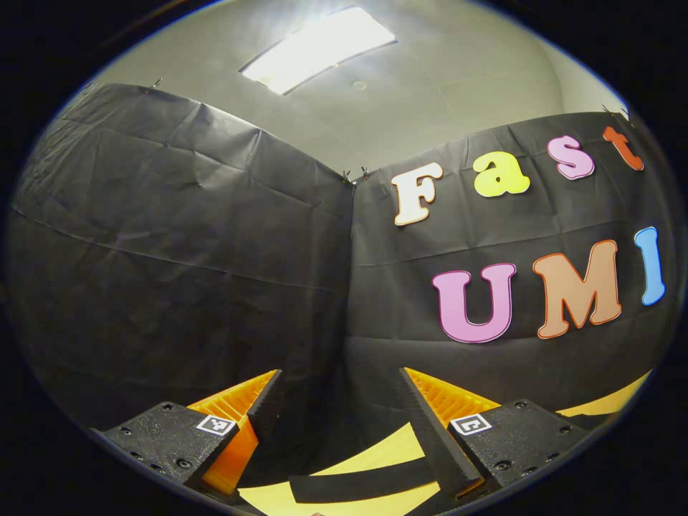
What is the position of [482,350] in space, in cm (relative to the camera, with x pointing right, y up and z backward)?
(47.3, -35.8, -61.2)

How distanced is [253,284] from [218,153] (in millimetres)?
555

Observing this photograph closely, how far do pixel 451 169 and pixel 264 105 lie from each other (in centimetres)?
170.4

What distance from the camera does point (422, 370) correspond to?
73.9cm

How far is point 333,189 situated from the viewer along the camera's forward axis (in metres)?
1.18

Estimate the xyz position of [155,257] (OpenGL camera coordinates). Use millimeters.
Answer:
(-498, 3, -448)

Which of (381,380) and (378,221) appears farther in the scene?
(378,221)

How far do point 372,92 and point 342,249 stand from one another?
141.2 cm

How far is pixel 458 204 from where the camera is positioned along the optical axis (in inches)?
31.37

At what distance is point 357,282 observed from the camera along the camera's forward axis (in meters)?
1.09

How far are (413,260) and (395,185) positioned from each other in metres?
0.46

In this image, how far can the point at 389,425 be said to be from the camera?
2.403 feet

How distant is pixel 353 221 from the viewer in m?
1.24

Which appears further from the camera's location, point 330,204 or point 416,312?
point 330,204

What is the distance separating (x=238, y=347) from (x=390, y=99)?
1.92 metres

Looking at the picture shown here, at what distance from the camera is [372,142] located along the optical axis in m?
1.50

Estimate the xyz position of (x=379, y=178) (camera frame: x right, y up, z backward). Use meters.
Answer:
(0.193, 0.495, -1.161)

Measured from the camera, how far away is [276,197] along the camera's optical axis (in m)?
0.84

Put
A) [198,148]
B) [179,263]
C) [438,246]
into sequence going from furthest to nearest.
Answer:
[438,246], [198,148], [179,263]

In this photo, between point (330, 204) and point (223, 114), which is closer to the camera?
point (223, 114)

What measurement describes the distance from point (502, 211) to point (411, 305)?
54.1cm

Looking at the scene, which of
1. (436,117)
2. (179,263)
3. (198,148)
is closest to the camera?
(179,263)

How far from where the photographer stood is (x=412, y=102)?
1.25 m
